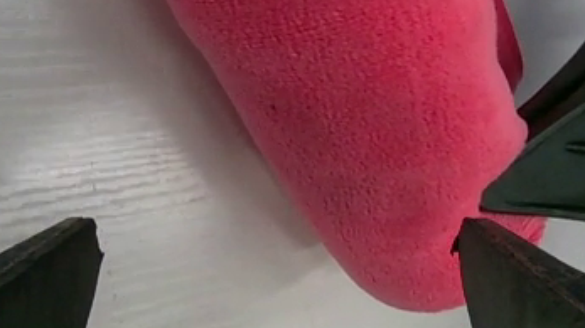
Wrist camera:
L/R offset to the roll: Right: 0.6 inches.
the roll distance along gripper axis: 1.3 inches.
